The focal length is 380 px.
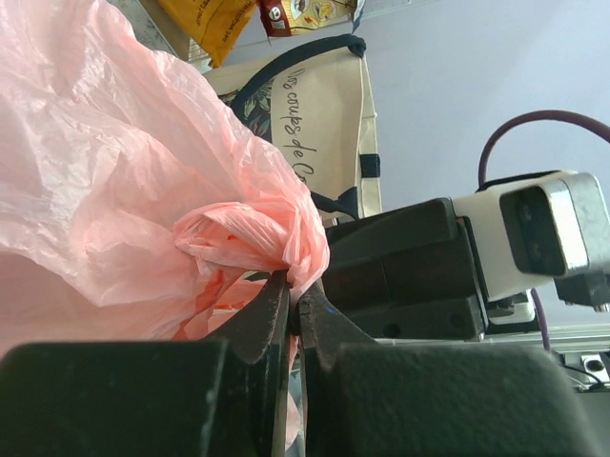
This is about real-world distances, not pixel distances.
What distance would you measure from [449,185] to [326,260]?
0.660m

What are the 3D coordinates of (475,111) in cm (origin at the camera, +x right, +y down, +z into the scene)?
(32.6, -22.1, 68.1)

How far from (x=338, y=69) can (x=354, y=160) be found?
0.369 feet

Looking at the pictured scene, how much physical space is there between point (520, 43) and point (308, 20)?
42.3 cm

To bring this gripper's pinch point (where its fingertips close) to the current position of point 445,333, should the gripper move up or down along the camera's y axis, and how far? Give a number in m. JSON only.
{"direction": "down", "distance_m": 0.033}

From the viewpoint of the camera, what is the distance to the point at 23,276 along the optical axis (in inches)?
4.83

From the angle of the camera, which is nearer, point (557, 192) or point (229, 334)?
point (229, 334)

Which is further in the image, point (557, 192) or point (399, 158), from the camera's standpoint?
point (399, 158)

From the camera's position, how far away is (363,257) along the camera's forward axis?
197mm

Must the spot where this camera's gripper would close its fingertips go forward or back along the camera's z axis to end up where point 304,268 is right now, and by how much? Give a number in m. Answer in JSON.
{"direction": "back", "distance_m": 0.019}

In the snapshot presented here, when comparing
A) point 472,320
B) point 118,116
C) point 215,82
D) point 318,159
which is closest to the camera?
point 118,116

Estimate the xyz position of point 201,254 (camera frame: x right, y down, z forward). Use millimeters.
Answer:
(-35, 8, 138)

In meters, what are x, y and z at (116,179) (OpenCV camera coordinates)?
(-0.066, -0.019, 0.136)

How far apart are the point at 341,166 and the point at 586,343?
76.3cm

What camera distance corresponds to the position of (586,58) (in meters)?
0.620

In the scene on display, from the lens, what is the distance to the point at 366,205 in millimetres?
561

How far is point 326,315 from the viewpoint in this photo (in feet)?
0.314

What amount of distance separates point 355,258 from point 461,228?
0.055m

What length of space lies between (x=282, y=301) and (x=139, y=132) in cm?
9.0

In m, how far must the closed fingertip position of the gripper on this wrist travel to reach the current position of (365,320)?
0.066

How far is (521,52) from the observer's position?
63.9 cm

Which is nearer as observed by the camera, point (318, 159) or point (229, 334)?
point (229, 334)

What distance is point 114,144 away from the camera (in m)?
0.134

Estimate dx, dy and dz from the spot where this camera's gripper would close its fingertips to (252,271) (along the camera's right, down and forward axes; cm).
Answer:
(-1.7, -0.2, 0.2)

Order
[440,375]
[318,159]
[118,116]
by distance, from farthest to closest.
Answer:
[318,159]
[118,116]
[440,375]

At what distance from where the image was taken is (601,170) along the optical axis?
2.179 feet

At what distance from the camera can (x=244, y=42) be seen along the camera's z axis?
57.4 centimetres
